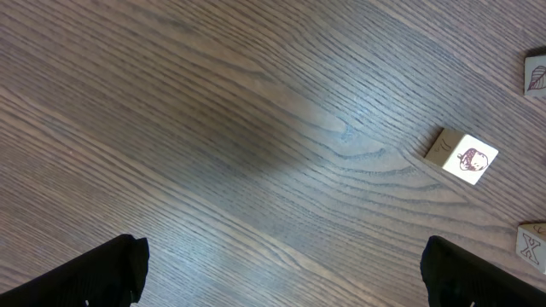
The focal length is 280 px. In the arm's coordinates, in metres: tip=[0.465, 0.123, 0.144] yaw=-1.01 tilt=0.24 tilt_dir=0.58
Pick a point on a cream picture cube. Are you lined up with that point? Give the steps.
Cream picture cube: pixel (531, 83)
Going straight down, the gripper lands at: (274, 157)
Gap right in the image ~ 0.200 m
Gap up in the image ~ 0.063 m
Image right, in the arm's axes = (cos(yaw), sin(yaw)) = (cos(-1.01), sin(-1.01)) = (0.532, -0.847)
Image up, in the arm's axes = (-sin(yaw), cos(yaw)) = (0.847, 0.532)
Move = gap right * image right + gap up * image up = 0.200 * (0.532, -0.847) + 0.063 * (0.847, 0.532) = (0.160, -0.136) m
New position = tip + move = (0.465, 0.123) + (0.160, -0.136) = (0.625, -0.013) m
Length of the move = sqrt(0.160**2 + (-0.136)**2) = 0.210 m
Lined up (within 0.02 m)? 0.210 >= 0.02, so no
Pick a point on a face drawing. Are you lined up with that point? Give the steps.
Face drawing: pixel (474, 162)
Going straight down, the gripper lands at: (274, 157)
Gap right in the image ~ 0.152 m
Gap up in the image ~ 0.005 m
Image right, in the arm's axes = (cos(yaw), sin(yaw)) = (cos(-1.01), sin(-1.01)) = (0.532, -0.847)
Image up, in the arm's axes = (-sin(yaw), cos(yaw)) = (0.847, 0.532)
Move = gap right * image right + gap up * image up = 0.152 * (0.532, -0.847) + 0.005 * (0.847, 0.532) = (0.085, -0.126) m
New position = tip + move = (0.465, 0.123) + (0.085, -0.126) = (0.550, -0.003) m
Length of the move = sqrt(0.085**2 + (-0.126)**2) = 0.152 m
Lined up (within 0.02 m)? 0.152 >= 0.02, so no
